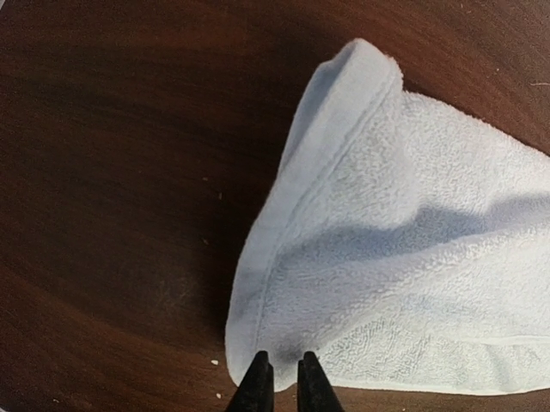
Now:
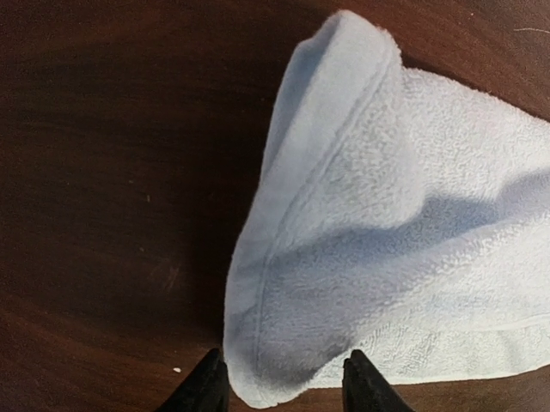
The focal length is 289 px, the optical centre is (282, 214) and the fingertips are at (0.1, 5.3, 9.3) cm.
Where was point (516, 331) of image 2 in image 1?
[503, 348]
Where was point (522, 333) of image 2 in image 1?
[511, 351]
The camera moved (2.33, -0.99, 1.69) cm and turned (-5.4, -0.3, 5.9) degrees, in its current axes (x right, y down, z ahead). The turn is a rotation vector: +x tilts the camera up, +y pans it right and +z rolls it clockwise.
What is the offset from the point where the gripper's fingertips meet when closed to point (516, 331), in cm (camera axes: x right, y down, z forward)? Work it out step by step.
Match in image 1: (503, 348)
Lens distortion: too large to triangulate
Estimated depth ~ 13.5 cm
Right of the camera ~ 15.2 cm
Down from the camera ~ 7.6 cm
From the fingertips = (right, down, depth) - fingertips = (15.2, 7.6, 13.5) - (0.1, 5.3, 9.3) = (15.1, 2.3, 4.2) cm
Between the fingers? no
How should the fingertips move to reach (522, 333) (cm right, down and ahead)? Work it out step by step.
Match in image 1: (511, 351)
Lens distortion: too large to triangulate
Estimated depth ~ 13.7 cm
Right of the camera ~ 16.3 cm
Down from the camera ~ 8.0 cm
From the fingertips = (right, down, depth) - fingertips = (16.3, 8.0, 13.7) - (0.1, 5.3, 9.3) = (16.2, 2.7, 4.4) cm
Between the fingers? no
